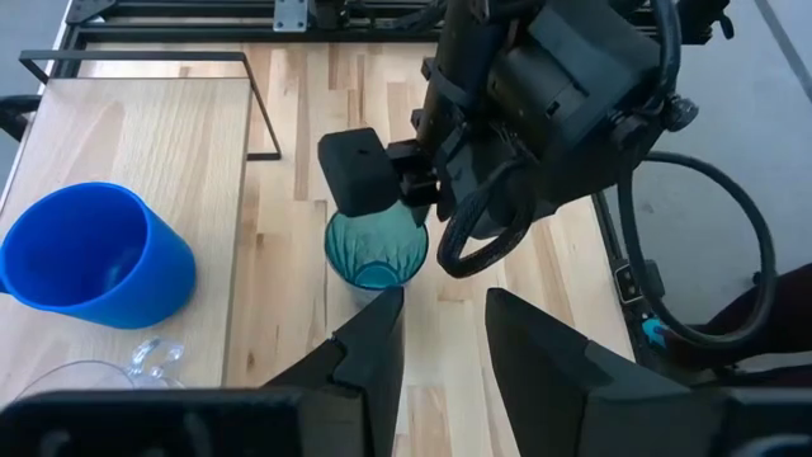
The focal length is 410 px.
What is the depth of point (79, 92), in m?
0.401
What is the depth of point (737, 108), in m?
1.746
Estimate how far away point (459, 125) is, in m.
0.243
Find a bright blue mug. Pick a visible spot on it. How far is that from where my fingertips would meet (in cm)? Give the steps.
Where the fingertips would meet: pixel (447, 304), depth: about 11.0 cm
Bright blue mug: pixel (97, 262), depth: about 30.7 cm
Forward = object depth - fingertip depth = 30.7 - 11.0 = 19.7 cm
Right of the fingertips: about -24.6 cm
Down from the fingertips: about 0.3 cm
Straight-line distance = sqrt(forward^2 + right^2 + down^2) = sqrt(19.7^2 + (-24.6)^2 + 0.3^2) = 31.5 cm
